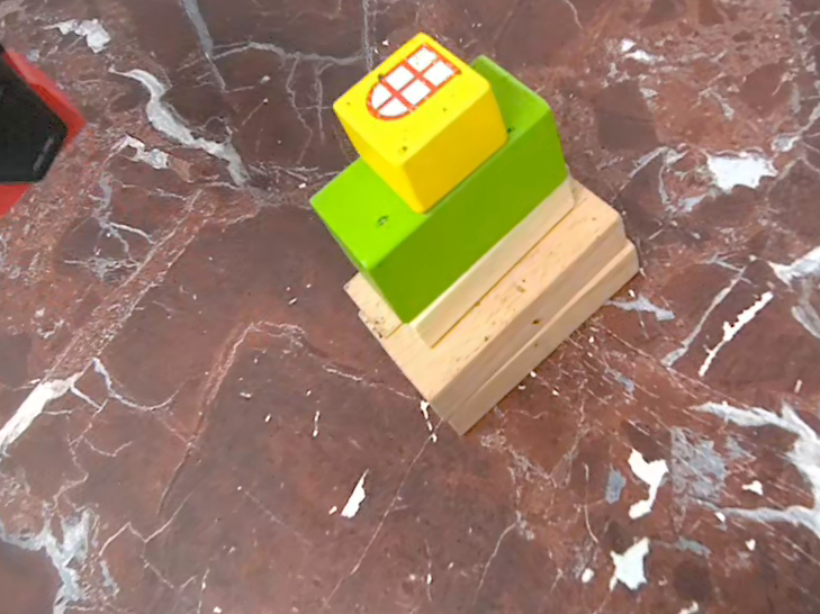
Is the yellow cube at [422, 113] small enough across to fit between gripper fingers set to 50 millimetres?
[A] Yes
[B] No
A
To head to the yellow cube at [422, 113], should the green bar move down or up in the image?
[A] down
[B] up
B
